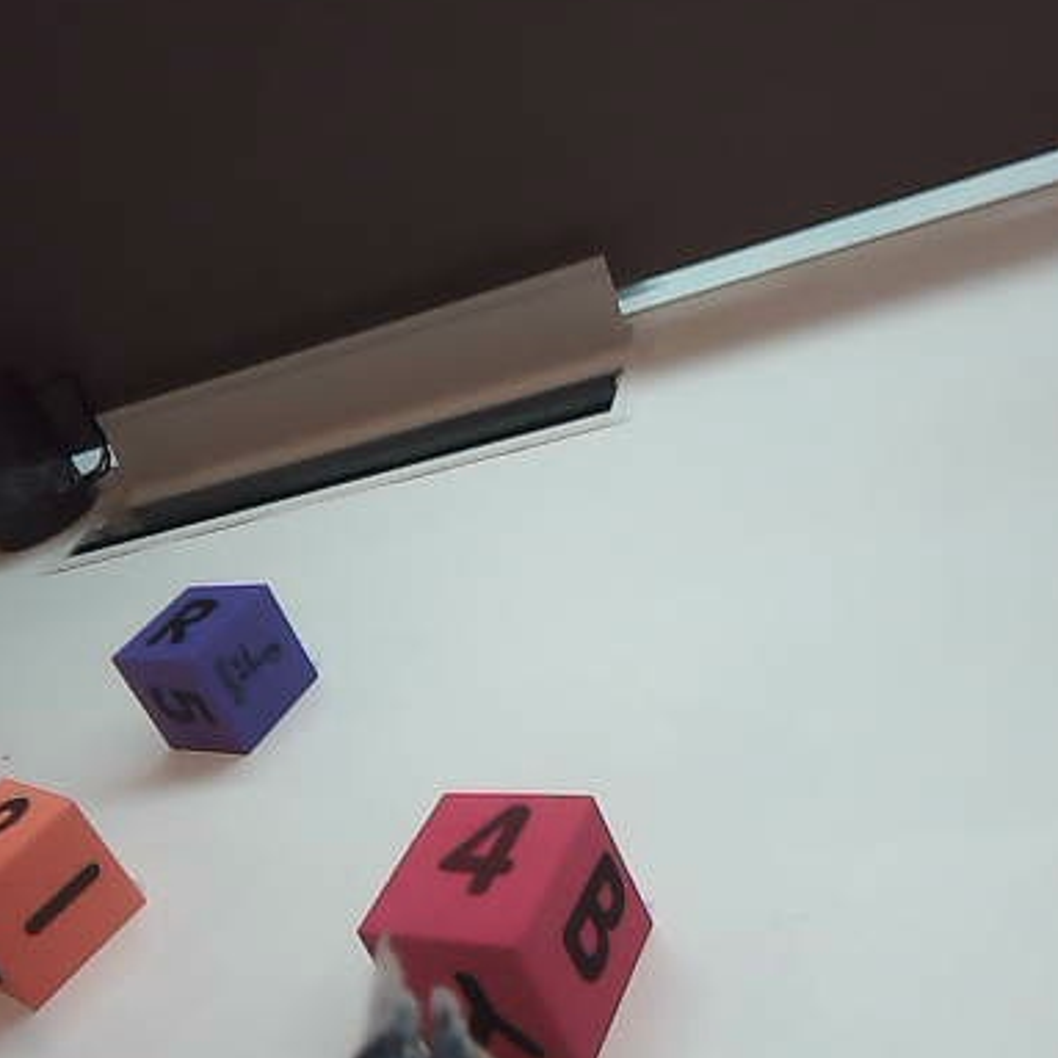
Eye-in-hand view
Moving the orange block at <20, 888> over to the red block at <512, 907> requires a horizontal shift in the frame to the right.
In this photo, the way the purple block at <219, 664> must go, left or right, to reach the red block at <512, 907> is right.
The way the purple block at <219, 664> must go, vertically in the frame, to land at the orange block at <20, 888> is down.
In terms of distance from the viewer, the purple block at <219, 664> is, compared with the red block at <512, 907>, farther.
Looking at the image, the red block at <512, 907> is positioned relative to the purple block at <219, 664> in this vertical direction: down.
